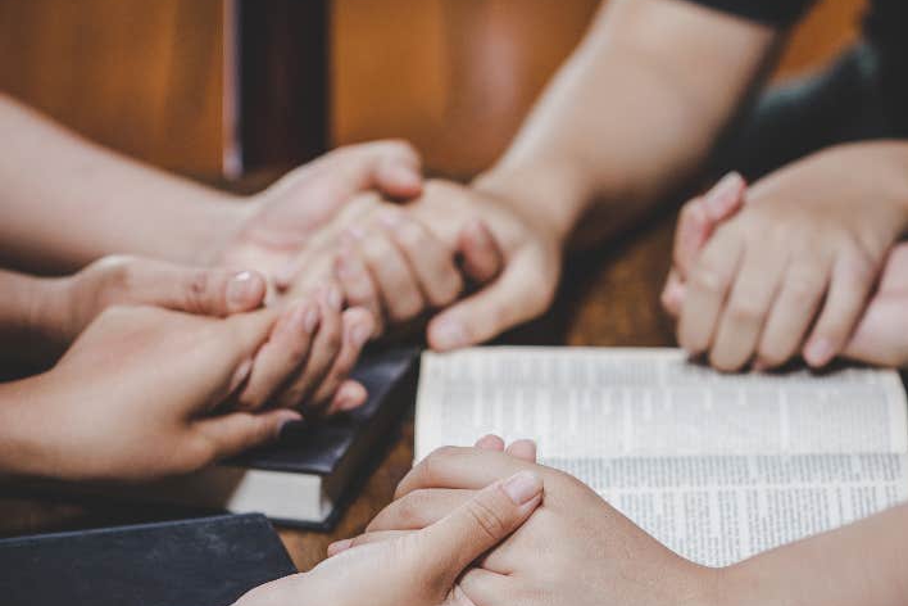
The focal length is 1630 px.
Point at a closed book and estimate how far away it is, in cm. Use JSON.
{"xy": [305, 456], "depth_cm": 70.5}
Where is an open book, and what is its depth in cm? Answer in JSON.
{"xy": [685, 439], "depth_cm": 71.3}
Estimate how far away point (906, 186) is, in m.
0.847
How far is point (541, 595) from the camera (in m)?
0.620
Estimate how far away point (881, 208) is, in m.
0.824
